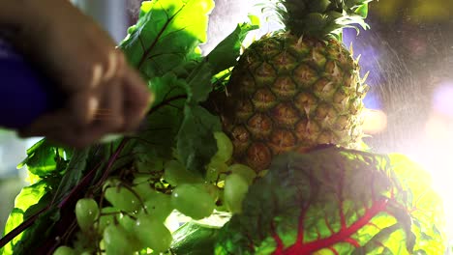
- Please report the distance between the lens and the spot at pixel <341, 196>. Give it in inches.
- about 18.3in
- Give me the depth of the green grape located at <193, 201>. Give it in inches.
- about 18.5in
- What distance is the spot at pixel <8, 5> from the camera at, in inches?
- about 12.2in
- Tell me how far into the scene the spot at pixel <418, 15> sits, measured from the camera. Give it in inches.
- about 25.1in
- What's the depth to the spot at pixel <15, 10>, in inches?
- about 12.2in
